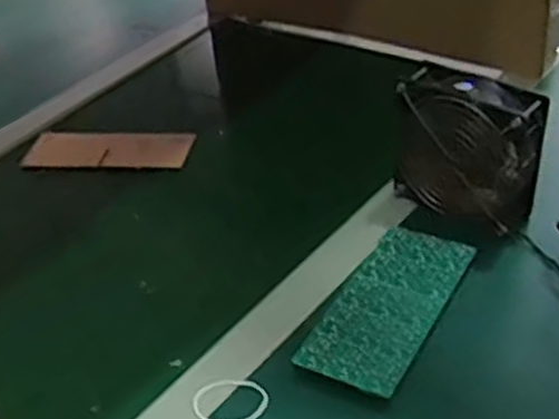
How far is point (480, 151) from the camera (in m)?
0.657
